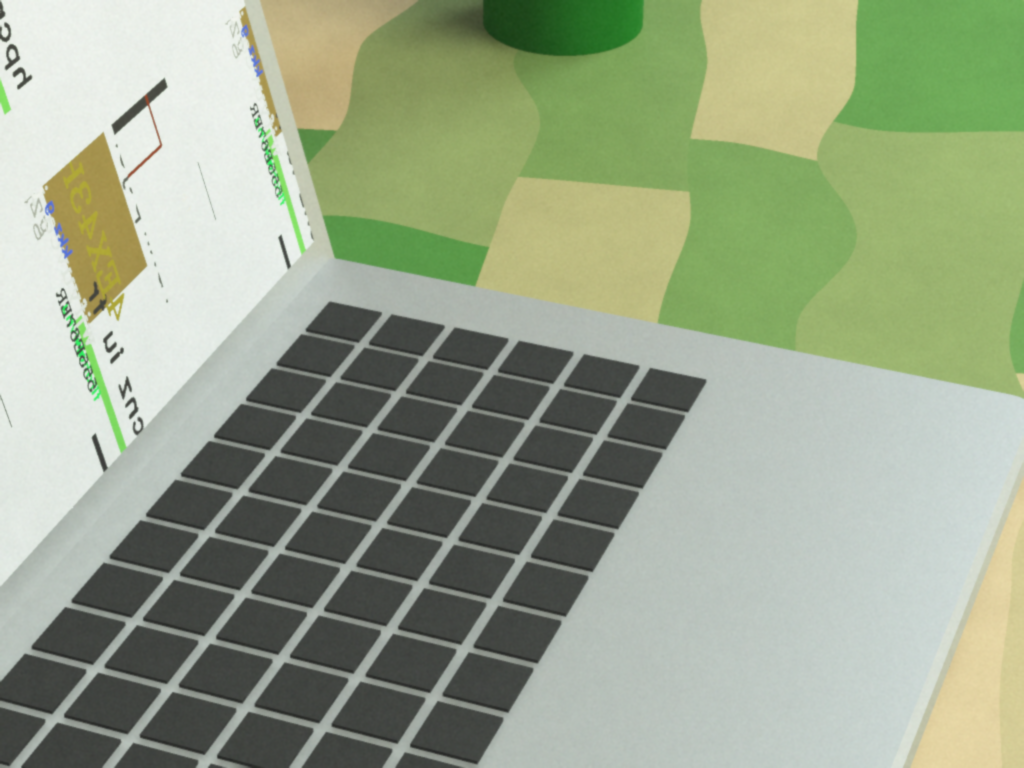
Say the depth of pixel (93,351). Answer: 65.9 centimetres
the depth at pixel (166,255)? Answer: 69.1 centimetres
depth of pixel (151,485) Answer: 67.3 centimetres
Estimate the extra distance from the camera to pixel (284,46) compared with pixel (114,675). Answer: 31.0 centimetres
Which is farther out, pixel (187,628) or pixel (937,117)? Answer: pixel (937,117)
